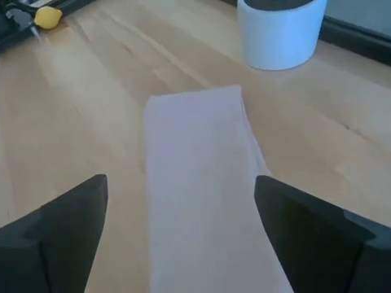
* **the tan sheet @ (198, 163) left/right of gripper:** right
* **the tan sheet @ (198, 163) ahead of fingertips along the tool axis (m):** 0.15
